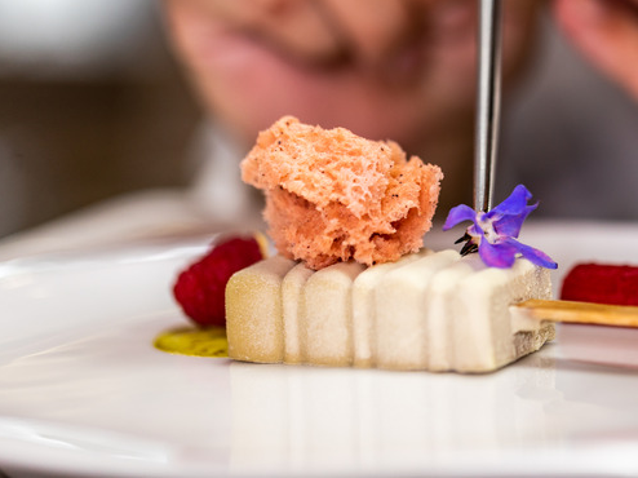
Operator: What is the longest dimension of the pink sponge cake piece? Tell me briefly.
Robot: Lengthwise, the pink sponge cake piece comes in at around 37 mm.
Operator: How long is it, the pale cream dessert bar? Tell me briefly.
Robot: The estimated length of the pale cream dessert bar is 59 mm.
